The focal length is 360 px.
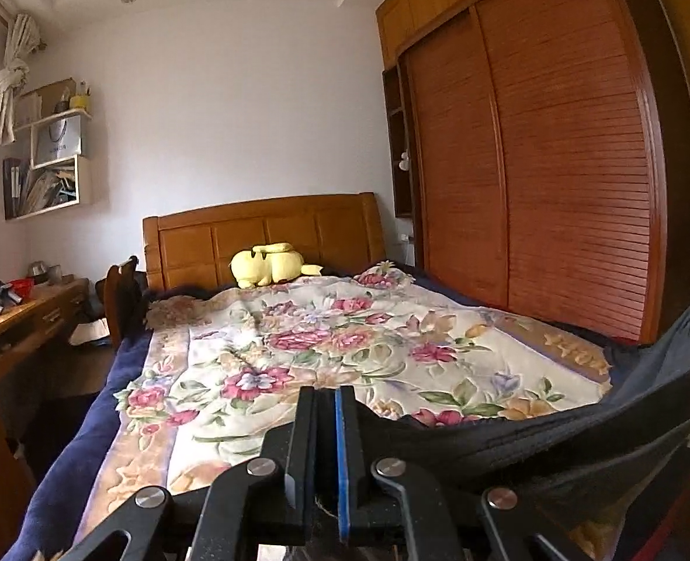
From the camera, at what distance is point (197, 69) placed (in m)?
1.791

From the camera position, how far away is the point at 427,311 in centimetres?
132.1

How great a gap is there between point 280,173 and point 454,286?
3.932 ft

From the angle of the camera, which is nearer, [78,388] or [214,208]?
[78,388]

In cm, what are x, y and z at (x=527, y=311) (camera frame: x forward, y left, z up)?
(127.2, -71.6, -10.8)

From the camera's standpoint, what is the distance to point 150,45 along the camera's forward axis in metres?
1.650

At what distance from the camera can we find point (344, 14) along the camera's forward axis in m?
2.041

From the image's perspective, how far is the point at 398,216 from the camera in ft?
7.733

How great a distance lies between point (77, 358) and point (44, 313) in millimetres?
287

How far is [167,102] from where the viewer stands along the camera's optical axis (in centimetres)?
176.7

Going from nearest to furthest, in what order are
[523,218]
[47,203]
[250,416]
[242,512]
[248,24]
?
[242,512] < [250,416] < [523,218] < [47,203] < [248,24]

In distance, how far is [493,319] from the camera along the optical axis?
1.086 meters

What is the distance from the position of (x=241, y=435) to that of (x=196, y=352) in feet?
1.865

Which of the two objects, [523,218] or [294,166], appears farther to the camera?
[294,166]

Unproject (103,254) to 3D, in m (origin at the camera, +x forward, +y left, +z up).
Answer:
(1.779, 1.421, 0.181)

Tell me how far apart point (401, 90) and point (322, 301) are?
127.5 centimetres

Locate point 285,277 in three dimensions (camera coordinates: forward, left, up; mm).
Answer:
(1825, 305, 15)

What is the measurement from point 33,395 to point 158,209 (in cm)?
126.2

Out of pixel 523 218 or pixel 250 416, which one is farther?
pixel 523 218

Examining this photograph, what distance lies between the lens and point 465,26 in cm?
126.4

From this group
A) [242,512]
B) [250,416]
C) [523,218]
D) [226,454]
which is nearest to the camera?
[242,512]

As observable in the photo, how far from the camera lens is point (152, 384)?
92.4 centimetres

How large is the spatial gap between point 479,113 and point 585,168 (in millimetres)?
588
